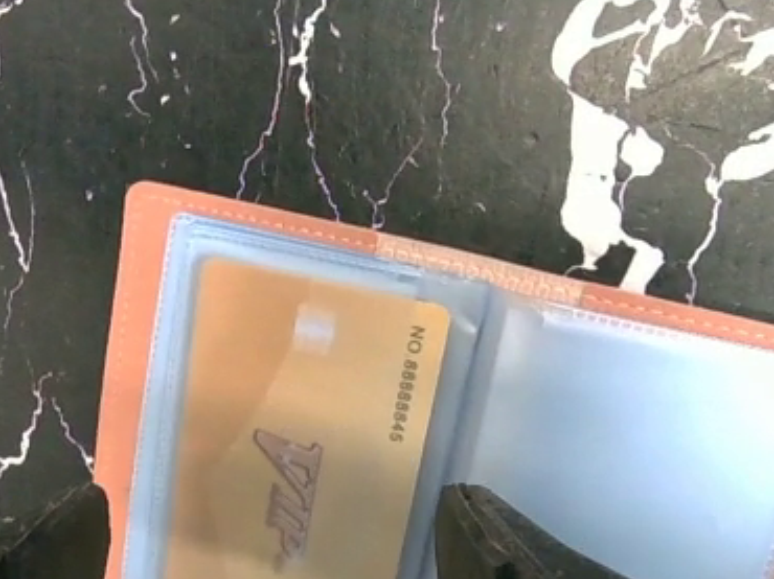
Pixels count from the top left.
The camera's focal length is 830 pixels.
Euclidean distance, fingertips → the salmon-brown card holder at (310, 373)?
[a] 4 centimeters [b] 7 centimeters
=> [a] 4 centimeters
